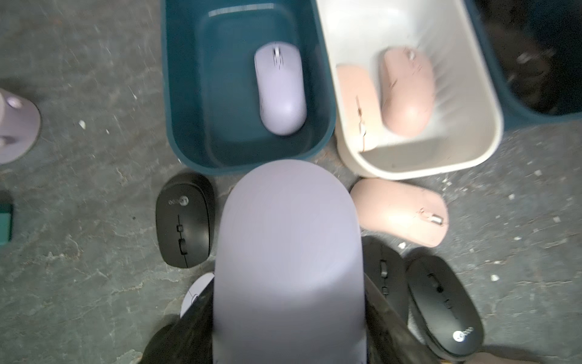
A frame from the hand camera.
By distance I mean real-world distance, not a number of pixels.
Prompt: How far are the point at (290, 254) and the point at (229, 315) from each other?
Response: 2.8 centimeters

Prompt: Distance of the point at (208, 191) relative to the point at (355, 317)?
Response: 19.7 centimeters

Prompt: Need depth of the point at (229, 315) from the camera.
Response: 6.9 centimeters

Prompt: Looking at this photo, what's the depth of the point at (427, 106)?
Response: 24.1 centimeters

Prompt: What distance is the point at (121, 215) from the camera at?
Response: 24.2 centimeters

